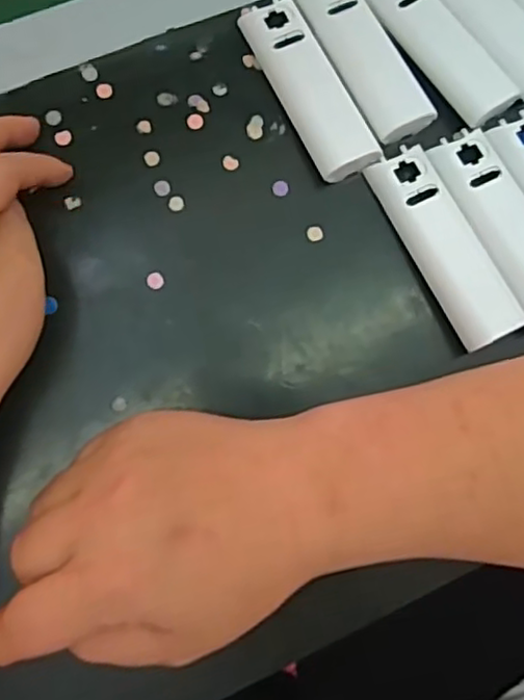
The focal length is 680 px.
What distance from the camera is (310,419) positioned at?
295 mm

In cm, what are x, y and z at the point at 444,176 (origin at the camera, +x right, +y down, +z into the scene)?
(9.2, -8.7, 33.3)

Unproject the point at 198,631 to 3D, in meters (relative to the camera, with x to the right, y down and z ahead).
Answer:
(-0.023, 0.096, 0.268)

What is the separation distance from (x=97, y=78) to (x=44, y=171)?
6.9 cm

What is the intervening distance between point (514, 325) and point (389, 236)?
0.071 meters

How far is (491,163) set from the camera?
0.335 meters

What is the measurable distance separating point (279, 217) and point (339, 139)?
5.0 cm

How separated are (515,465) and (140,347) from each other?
0.170 meters

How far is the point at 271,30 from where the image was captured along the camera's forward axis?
0.333m

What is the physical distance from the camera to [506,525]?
10.80 inches

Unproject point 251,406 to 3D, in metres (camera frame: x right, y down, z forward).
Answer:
(-0.005, 0.024, 0.330)

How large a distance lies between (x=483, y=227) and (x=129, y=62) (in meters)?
0.203

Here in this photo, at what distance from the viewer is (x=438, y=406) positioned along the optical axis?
28.4 cm

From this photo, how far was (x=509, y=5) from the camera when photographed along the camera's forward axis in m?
0.343

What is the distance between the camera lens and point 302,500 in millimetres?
273

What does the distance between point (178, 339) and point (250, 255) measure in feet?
0.176

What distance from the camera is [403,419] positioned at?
282 mm

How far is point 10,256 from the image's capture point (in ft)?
0.916
